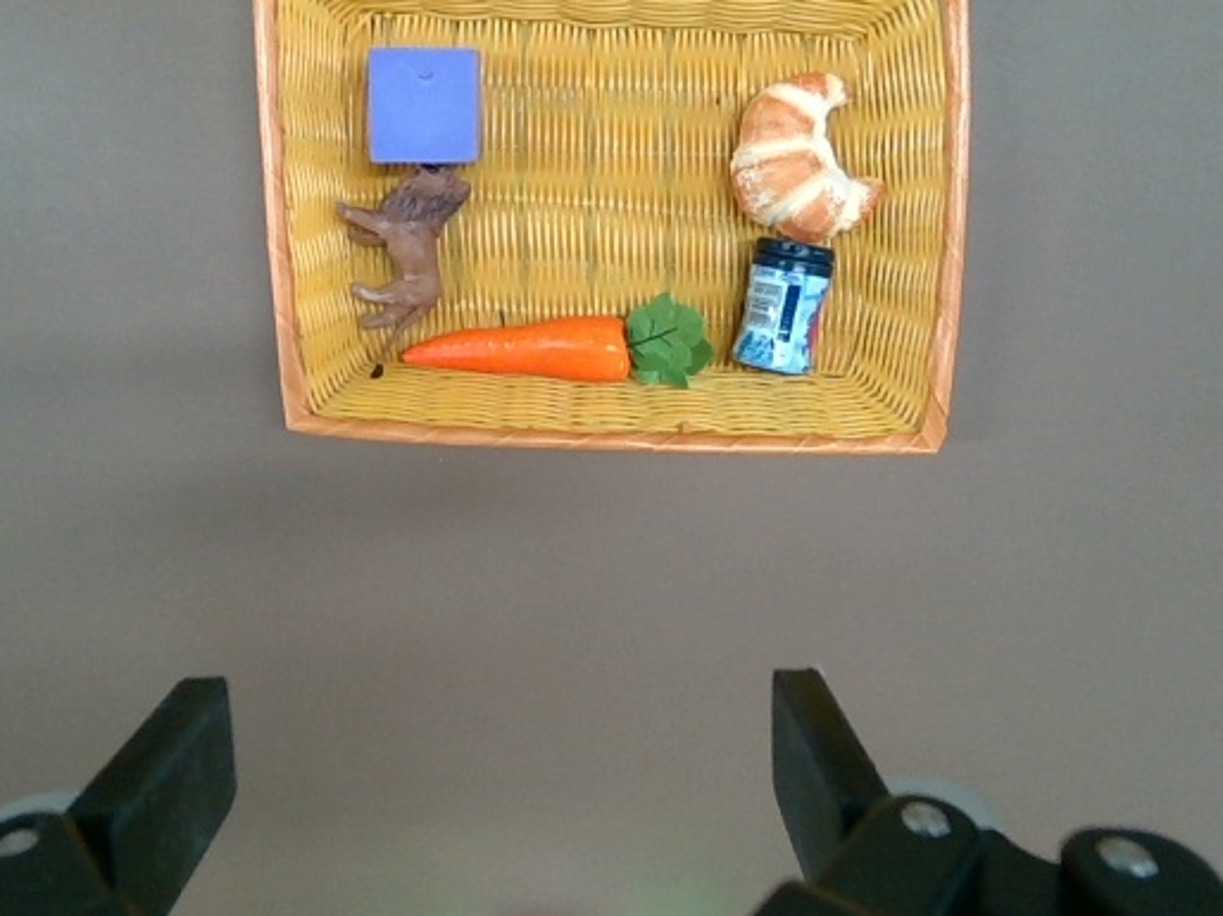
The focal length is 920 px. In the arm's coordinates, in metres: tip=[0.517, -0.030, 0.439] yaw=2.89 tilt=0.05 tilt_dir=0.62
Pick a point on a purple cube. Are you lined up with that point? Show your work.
Purple cube: at (422, 86)
Spot straight below the gripper: (565, 345)
Offset right in the picture ≈ -0.075 m
Offset up in the picture ≈ 0.149 m
Picture right, in the arm's axes = (cos(yaw), sin(yaw)) = (cos(2.89), sin(2.89)) = (-0.969, 0.249)
Picture up, in the arm's axes = (-sin(yaw), cos(yaw)) = (-0.249, -0.969)
Move = offset right × picture right + offset up × picture up = -0.075 × (-0.969, 0.249) + 0.149 × (-0.249, -0.969) = (0.036, -0.163) m
New position = tip + move = (0.517, -0.030) + (0.036, -0.163) = (0.553, -0.193) m
Distance to move = √(0.036² + (-0.163)²) = 0.167 m
Lined up (within 0.02 m)? 0.167 ≥ 0.02, so no
